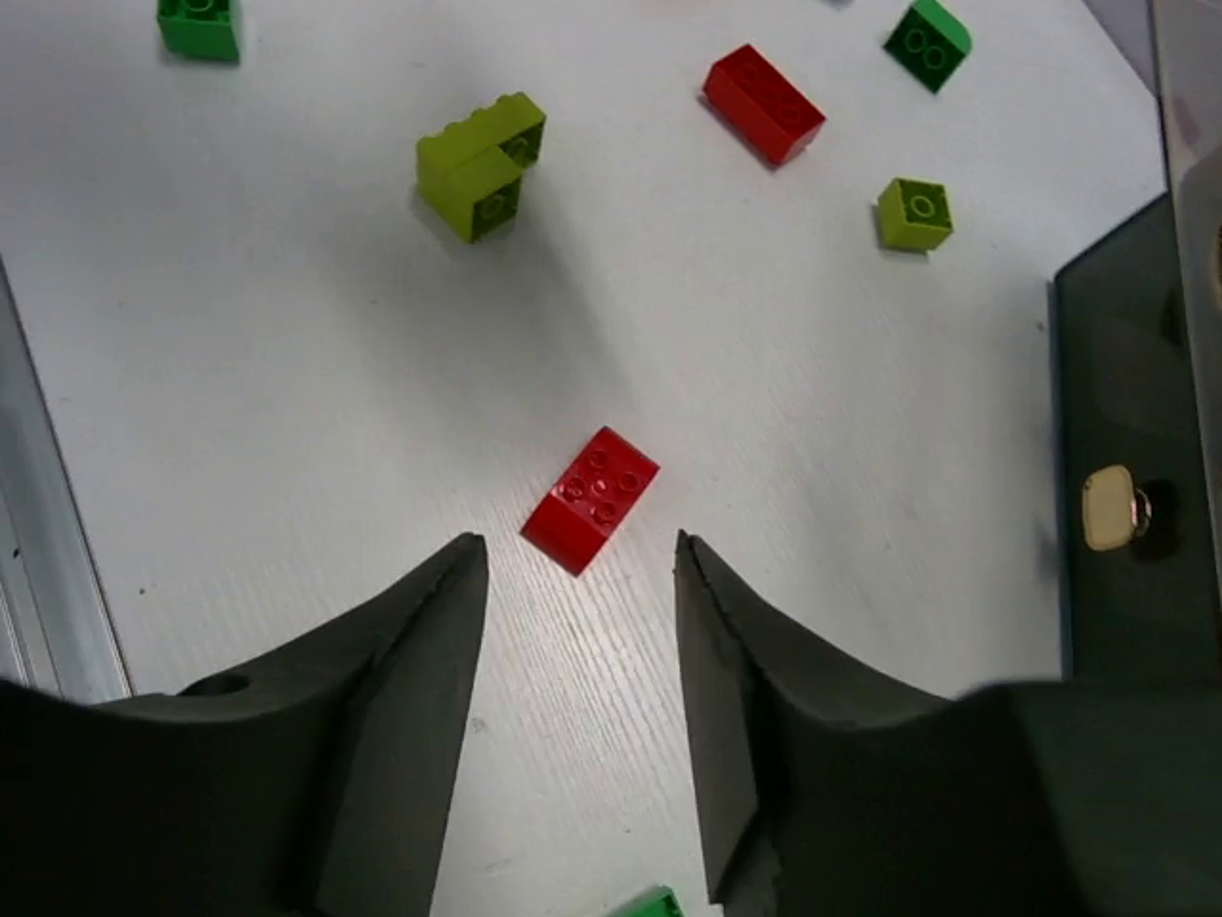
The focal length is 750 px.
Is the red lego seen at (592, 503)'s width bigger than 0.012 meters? Yes.
